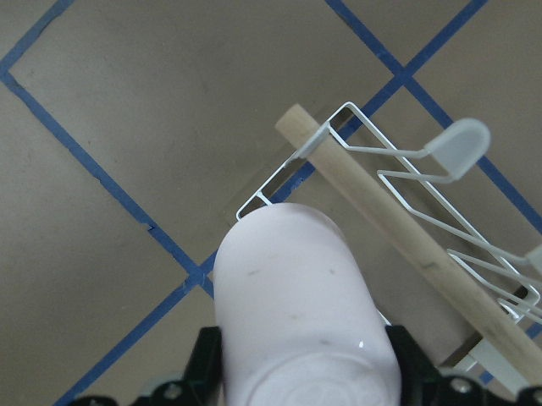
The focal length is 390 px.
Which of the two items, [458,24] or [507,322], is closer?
[507,322]

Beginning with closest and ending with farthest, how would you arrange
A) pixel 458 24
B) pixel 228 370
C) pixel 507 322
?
pixel 228 370 < pixel 507 322 < pixel 458 24

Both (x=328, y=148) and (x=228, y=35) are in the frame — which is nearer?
(x=328, y=148)

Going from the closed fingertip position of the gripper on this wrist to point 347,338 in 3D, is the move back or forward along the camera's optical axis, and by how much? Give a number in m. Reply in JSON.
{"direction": "back", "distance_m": 0.030}

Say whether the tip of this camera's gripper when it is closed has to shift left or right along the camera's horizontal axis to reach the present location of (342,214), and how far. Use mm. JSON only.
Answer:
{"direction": "right", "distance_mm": 47}

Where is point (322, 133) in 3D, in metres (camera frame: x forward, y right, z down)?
(0.153, 0.019, -0.027)

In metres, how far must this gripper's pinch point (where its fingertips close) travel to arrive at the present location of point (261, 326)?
0.030

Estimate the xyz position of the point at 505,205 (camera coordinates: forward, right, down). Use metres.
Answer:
(0.332, 0.196, 0.002)

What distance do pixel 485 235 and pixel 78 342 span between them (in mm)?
360

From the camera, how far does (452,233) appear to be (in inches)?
13.11

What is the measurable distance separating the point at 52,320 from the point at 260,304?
0.896 feet

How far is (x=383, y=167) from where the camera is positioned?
33.0 centimetres

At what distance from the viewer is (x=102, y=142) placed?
33.0cm

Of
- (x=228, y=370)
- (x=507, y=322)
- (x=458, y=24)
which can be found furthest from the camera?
(x=458, y=24)

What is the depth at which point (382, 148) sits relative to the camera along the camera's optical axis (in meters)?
0.328

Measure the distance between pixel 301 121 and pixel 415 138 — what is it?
205 millimetres

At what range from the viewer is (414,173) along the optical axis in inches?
12.93

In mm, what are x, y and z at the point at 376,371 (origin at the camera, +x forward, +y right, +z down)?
(129, 34, 55)

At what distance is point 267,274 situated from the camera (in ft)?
0.517

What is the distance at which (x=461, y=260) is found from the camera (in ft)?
1.086

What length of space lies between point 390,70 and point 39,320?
0.366 m

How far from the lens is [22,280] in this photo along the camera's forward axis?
336 mm

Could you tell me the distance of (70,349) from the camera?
33.9 centimetres

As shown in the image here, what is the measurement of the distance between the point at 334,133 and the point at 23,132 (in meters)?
0.260

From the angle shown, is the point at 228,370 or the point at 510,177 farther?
the point at 510,177

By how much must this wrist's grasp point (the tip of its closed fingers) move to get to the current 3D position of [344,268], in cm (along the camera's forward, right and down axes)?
(0.4, 1.8, -3.0)

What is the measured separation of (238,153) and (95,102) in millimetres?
127
